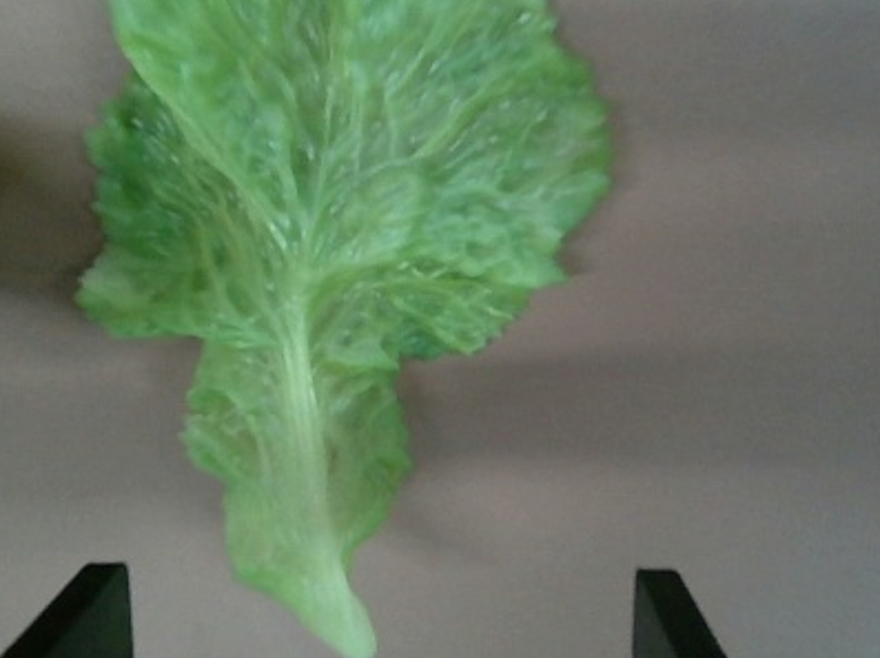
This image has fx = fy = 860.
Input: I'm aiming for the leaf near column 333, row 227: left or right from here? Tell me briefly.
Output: Compared with the jaws, the leaf near column 333, row 227 is off to the left.
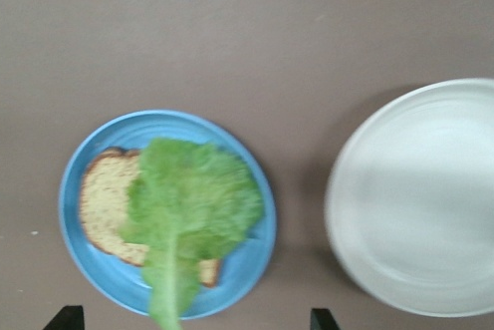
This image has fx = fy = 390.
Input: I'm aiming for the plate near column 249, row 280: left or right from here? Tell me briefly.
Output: Compared with the jaws, the plate near column 249, row 280 is off to the right.
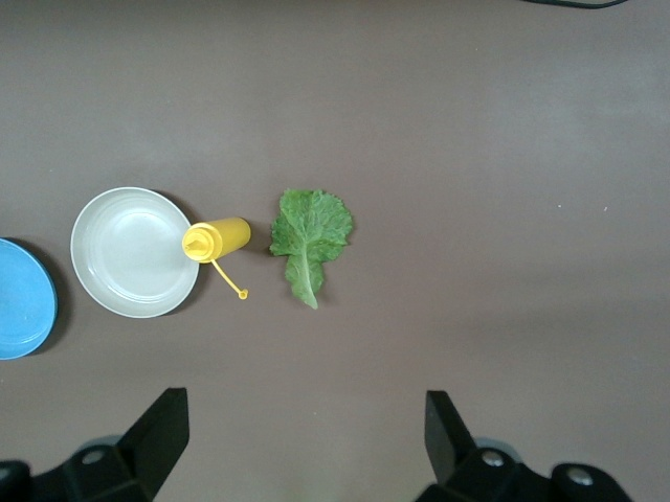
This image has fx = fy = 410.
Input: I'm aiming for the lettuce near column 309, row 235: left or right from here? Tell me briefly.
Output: Compared with the jaws, the lettuce near column 309, row 235 is off to the left.
